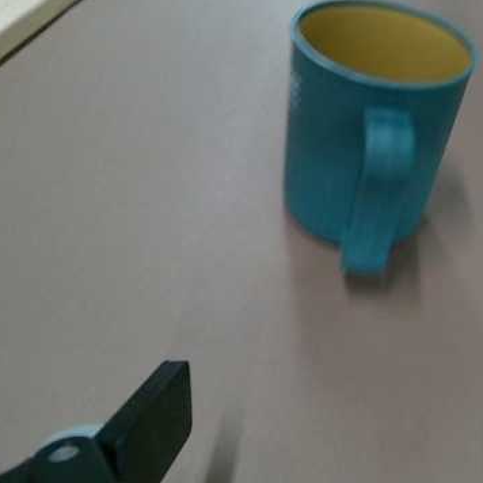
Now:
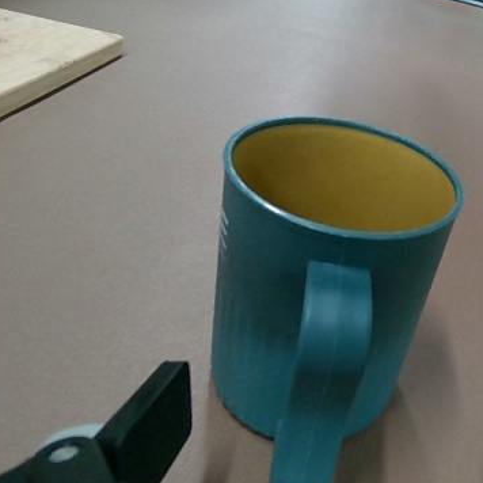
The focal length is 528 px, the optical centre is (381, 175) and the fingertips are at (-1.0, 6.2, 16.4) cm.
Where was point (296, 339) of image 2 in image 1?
[361, 159]
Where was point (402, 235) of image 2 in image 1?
[432, 86]
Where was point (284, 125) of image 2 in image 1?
[331, 5]
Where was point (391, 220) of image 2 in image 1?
[423, 75]
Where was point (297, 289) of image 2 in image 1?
[356, 129]
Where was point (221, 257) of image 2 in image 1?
[293, 111]
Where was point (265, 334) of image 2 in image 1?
[331, 165]
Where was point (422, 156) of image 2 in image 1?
[442, 27]
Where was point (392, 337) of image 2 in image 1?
[424, 166]
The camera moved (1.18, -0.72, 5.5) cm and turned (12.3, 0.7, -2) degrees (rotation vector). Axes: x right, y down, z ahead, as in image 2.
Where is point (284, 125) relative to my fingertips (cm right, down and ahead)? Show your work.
Match in image 1: (331, 5)
Lens distortion: small
Without the rotation = (331, 5) rotated by (-12.3, -0.7, 2) degrees = (331, 122)
Shift in x = 331 − 284 = 47 px
Pixels from centre = 331 − 381 = -50 px
Depth = (focal length × move right − pixels from centre × move ahead) ÷ shift = (528 × 1.18 − (-50) × 5.5) ÷ 47 = (623.04 − (-275)) ÷ 47 = 898.04 ÷ 47 = 19.1 cm
Right of the camera = (x − centre x) × depth ÷ focal length = (284 − 381) × 19.1 ÷ 528 = -3.5 cm
Down from the camera = (y − centre y) × depth ÷ focal length = (125 − 175) × 19.1 ÷ 528 = -1.8 cm
Offset = (right, down, depth) − fingertips = (-3.5, -1.8, 19.1) − (-1.0, 6.2, 16.4) = (-2.5, -8.0, 2.7) cm
Would closing now pinch that exact spot? no
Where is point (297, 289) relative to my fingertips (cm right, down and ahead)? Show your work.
Match in image 1: (356, 129)
Lens distortion: small
Without the rotation = (356, 129) rotated by (-12.3, -0.7, 2) degrees = (349, 242)
Shift in x = 349 − 297 = 52 px
Pixels from centre = 349 − 381 = -32 px
Depth = (focal length × move right − pixels from centre × move ahead) ÷ shift = (528 × 1.18 − (-32) × 5.5) ÷ 52 = (623.04 − (-176)) ÷ 52 = 799.04 ÷ 52 = 15.4 cm
Right of the camera = (x − centre x) × depth ÷ focal length = (297 − 381) × 15.4 ÷ 528 = -2.5 cm
Down from the camera = (y − centre y) × depth ÷ focal length = (289 − 175) × 15.4 ÷ 528 = 3.3 cm
Offset = (right, down, depth) − fingertips = (-2.5, 3.3, 15.4) − (-1.0, 6.2, 16.4) = (-1.5, -2.9, -1.0) cm
Would closing now pinch that exact spot? no
